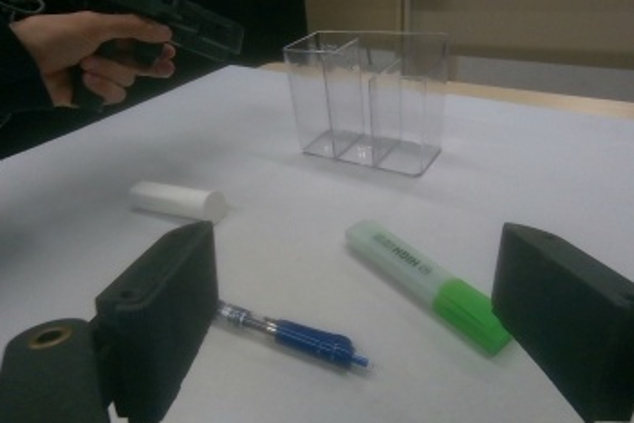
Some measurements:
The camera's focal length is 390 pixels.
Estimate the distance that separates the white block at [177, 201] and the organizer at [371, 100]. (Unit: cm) 17.5 centimetres
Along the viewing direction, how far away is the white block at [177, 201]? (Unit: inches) 12.4 inches
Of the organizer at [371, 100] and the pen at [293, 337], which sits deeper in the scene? the organizer
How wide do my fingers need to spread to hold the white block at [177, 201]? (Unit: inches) 0.9 inches
